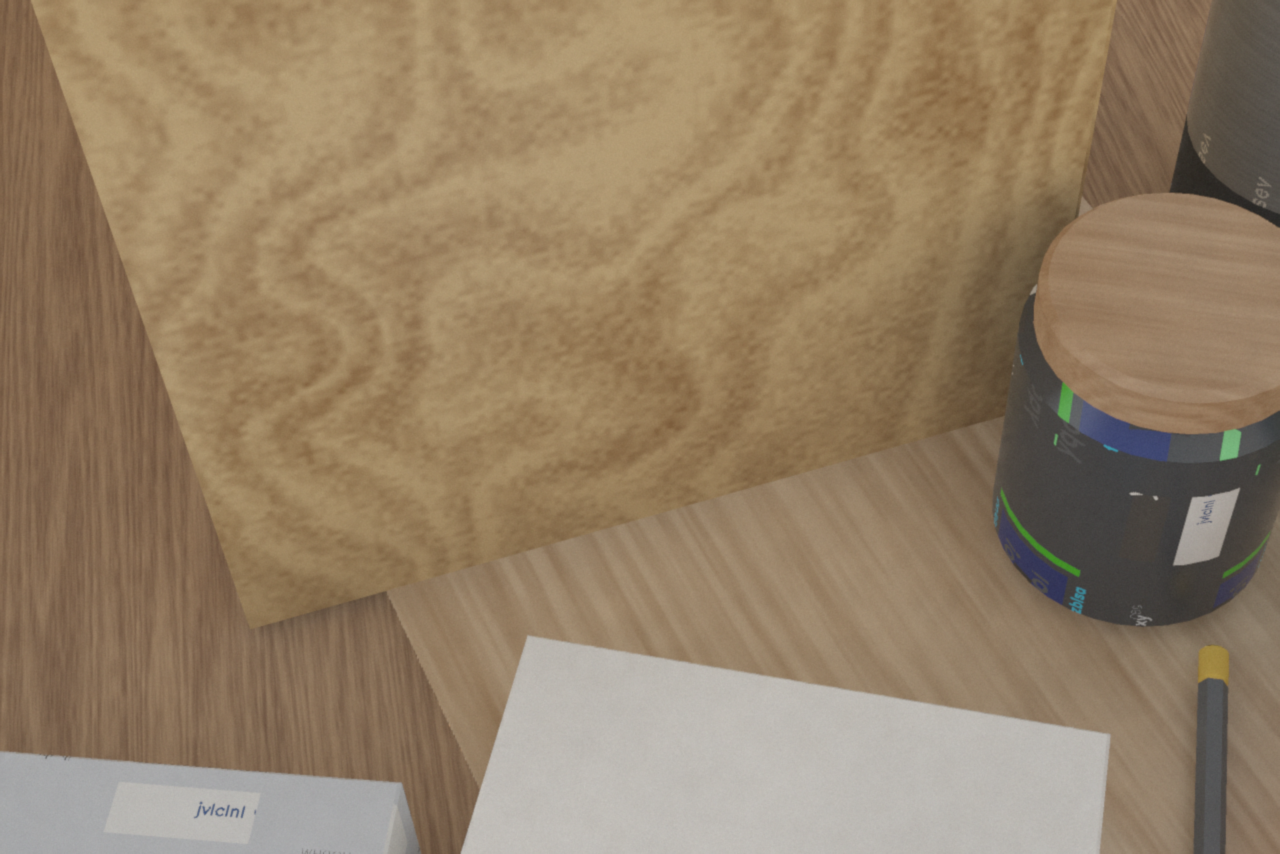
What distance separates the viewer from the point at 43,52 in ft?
2.26

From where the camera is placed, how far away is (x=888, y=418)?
553 mm

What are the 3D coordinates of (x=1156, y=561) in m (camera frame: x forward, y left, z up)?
(0.495, -0.126, -0.033)

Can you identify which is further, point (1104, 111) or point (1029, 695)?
point (1104, 111)

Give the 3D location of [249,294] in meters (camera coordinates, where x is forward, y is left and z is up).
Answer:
(0.444, 0.085, 0.029)

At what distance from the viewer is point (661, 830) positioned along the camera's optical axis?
457mm

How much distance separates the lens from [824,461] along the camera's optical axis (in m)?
0.56

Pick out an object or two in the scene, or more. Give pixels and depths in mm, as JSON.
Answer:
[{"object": "jar", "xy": [1145, 411], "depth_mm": 458}]

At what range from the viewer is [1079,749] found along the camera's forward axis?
465 mm

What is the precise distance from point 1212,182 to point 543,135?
0.751 ft

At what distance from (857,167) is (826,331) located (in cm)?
5.6

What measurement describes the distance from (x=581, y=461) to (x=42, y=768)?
0.15 metres

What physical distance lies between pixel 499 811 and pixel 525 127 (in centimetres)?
15.4

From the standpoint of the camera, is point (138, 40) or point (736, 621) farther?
point (736, 621)

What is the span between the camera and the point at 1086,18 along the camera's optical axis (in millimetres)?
461

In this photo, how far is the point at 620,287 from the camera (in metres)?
0.48

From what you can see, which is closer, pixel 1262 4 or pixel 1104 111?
pixel 1262 4

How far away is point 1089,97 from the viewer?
481mm
